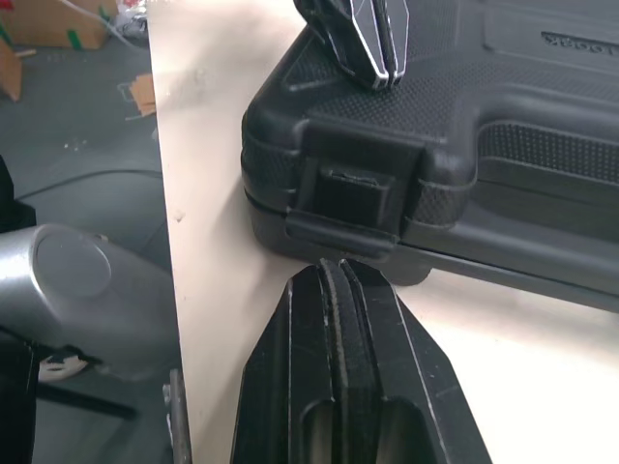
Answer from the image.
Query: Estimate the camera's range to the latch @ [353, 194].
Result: 0.113 meters.
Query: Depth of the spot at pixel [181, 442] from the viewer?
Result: 0.105 meters.
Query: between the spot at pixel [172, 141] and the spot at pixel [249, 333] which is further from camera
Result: The spot at pixel [172, 141].
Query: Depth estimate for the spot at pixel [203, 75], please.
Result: 0.229 meters.
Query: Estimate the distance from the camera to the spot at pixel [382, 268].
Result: 0.131 meters.
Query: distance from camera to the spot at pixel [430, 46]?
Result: 0.130 meters.
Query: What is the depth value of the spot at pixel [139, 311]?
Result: 0.307 meters.
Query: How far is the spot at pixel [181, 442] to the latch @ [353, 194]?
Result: 0.085 meters.
